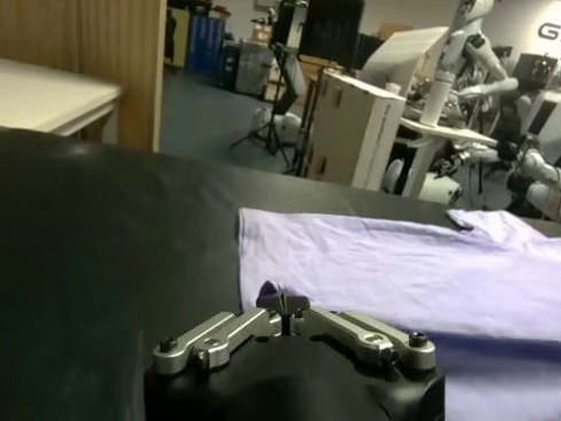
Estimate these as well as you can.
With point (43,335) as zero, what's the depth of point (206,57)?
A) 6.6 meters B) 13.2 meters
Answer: A) 6.6 meters
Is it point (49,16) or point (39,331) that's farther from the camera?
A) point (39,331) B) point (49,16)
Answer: B) point (49,16)
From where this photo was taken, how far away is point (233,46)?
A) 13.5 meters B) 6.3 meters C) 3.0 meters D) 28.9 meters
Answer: B) 6.3 meters
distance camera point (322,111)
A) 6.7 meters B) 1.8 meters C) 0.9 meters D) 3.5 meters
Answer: B) 1.8 meters
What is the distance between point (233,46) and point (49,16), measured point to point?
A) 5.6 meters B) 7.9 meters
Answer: A) 5.6 meters
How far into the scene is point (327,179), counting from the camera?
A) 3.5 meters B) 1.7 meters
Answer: B) 1.7 meters
